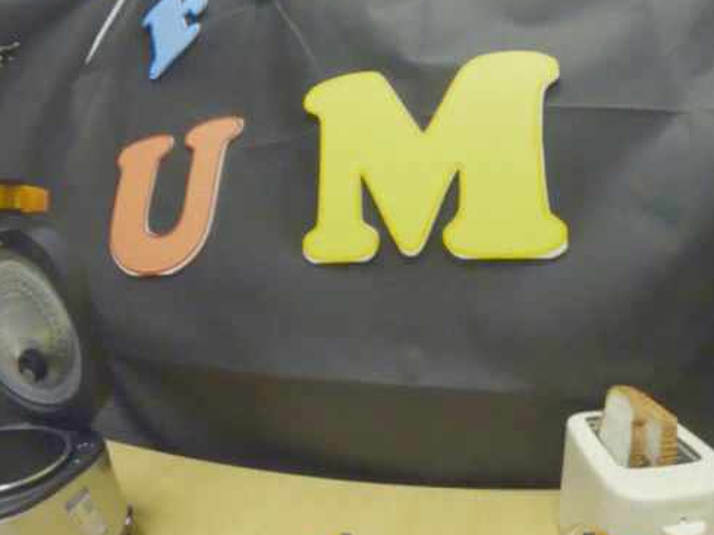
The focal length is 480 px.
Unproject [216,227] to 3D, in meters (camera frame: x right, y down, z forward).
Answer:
(-0.223, -0.079, 0.745)

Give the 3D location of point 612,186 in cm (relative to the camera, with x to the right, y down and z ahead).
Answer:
(28.6, -12.0, 50.2)

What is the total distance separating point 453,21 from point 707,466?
693mm

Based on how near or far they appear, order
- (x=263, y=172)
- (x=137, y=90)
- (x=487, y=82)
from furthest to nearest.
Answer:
(x=137, y=90) → (x=263, y=172) → (x=487, y=82)

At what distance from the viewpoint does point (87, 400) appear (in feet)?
1.553

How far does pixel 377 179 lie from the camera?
2.085 feet

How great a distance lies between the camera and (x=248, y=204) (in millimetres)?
726

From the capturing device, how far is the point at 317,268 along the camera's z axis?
25.96 inches

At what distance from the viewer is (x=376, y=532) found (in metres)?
0.462

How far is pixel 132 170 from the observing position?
87.7cm

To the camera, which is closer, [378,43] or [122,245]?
[378,43]

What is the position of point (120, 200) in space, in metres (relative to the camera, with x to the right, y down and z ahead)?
(-0.476, -0.176, 0.883)

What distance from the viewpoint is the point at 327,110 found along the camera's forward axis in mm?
685

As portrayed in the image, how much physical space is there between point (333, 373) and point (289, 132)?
0.410m

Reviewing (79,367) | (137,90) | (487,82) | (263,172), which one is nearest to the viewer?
(79,367)

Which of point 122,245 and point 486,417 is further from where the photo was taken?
point 122,245

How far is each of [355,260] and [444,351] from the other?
180 millimetres

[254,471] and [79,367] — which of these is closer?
[79,367]

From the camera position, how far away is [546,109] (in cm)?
54.4

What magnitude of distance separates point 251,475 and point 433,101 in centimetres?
64.9

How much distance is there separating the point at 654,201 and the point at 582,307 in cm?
16.8

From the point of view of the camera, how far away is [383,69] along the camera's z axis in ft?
2.158

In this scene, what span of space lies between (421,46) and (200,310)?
55.1 cm
